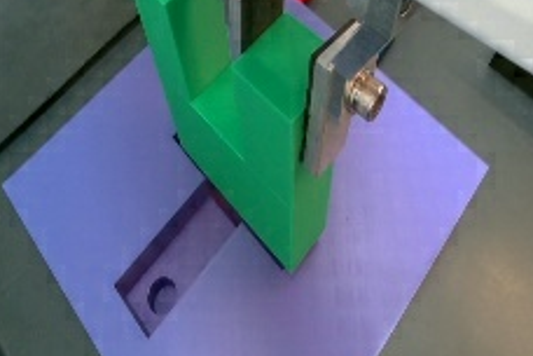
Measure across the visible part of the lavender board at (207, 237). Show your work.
Physical size: about 24.0 cm
Edges: (49, 142), (384, 343)
Size in pixels = sqrt((384 - 49)^2 + (343 - 142)^2) = 391 px
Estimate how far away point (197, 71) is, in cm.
18.1
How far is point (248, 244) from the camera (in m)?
0.225
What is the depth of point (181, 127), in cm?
21.7
